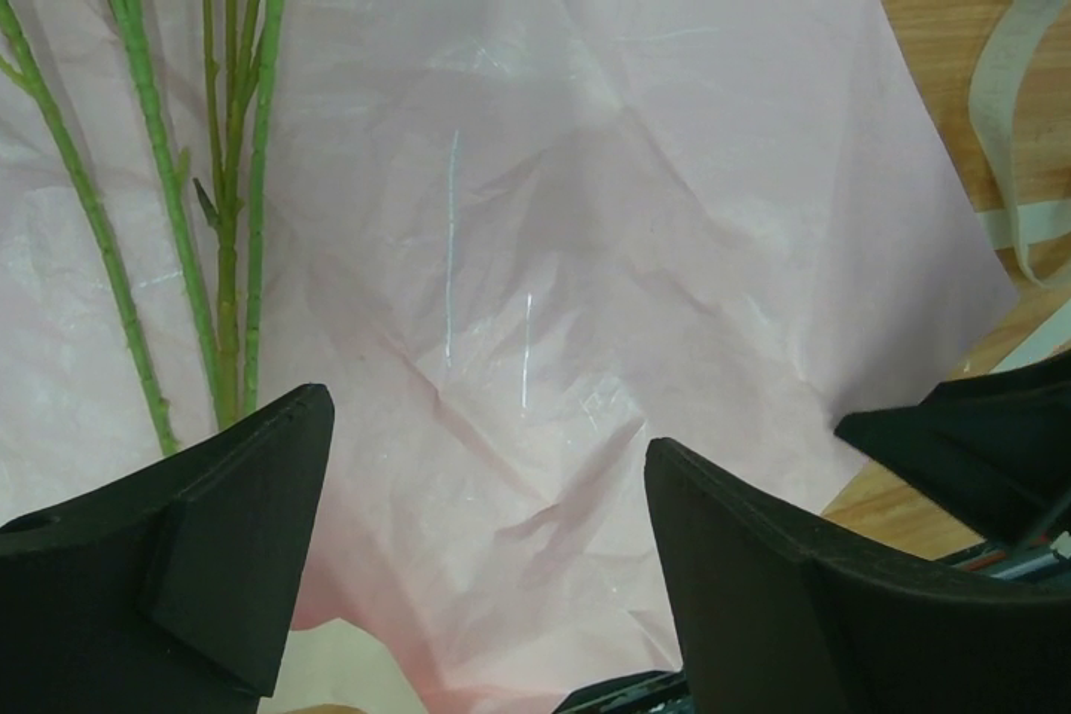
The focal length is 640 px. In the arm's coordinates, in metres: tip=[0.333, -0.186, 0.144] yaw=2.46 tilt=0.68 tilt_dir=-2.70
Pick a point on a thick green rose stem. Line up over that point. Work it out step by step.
Thick green rose stem: pixel (26, 75)
Where the gripper would land: (382, 329)
Offset right in the image ≈ -0.112 m
Offset up in the image ≈ 0.090 m
Image right, in the arm's axes = (cos(yaw), sin(yaw)) = (cos(2.46), sin(2.46)) = (-0.777, 0.630)
Image up, in the arm's axes = (-sin(yaw), cos(yaw)) = (-0.630, -0.777)
Move = offset right × image right + offset up × image up = -0.112 × (-0.777, 0.630) + 0.090 × (-0.630, -0.777) = (0.030, -0.140) m
Target = tip + move = (0.333, -0.186) + (0.030, -0.140) = (0.363, -0.326) m
Length of the move = √(0.030² + (-0.140)²) = 0.143 m
Lined up already (within 0.02 m)? 0.143 ≥ 0.02, so no
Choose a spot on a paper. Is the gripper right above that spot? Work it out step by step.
Paper: pixel (625, 234)
Where the gripper would land: (382, 329)
Offset right in the image ≈ 0.104 m
Offset up in the image ≈ 0.038 m
Image right, in the arm's axes = (cos(yaw), sin(yaw)) = (cos(2.46), sin(2.46)) = (-0.777, 0.630)
Image up, in the arm's axes = (-sin(yaw), cos(yaw)) = (-0.630, -0.777)
Move = offset right × image right + offset up × image up = 0.104 × (-0.777, 0.630) + 0.038 × (-0.630, -0.777) = (-0.105, 0.036) m
Target = tip + move = (0.333, -0.186) + (-0.105, 0.036) = (0.228, -0.150) m
Length of the move = √((-0.105)² + 0.036²) = 0.111 m
Lined up (within 0.02 m)? 0.111 ≥ 0.02, so no
